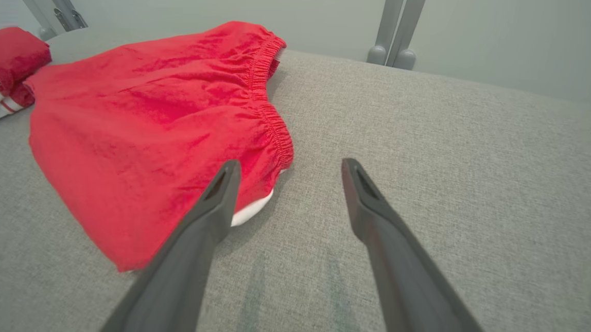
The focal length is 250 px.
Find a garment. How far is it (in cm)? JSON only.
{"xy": [154, 109], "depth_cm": 22.6}
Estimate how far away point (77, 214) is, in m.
0.179
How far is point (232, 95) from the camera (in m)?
0.229
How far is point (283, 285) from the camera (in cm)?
16.9
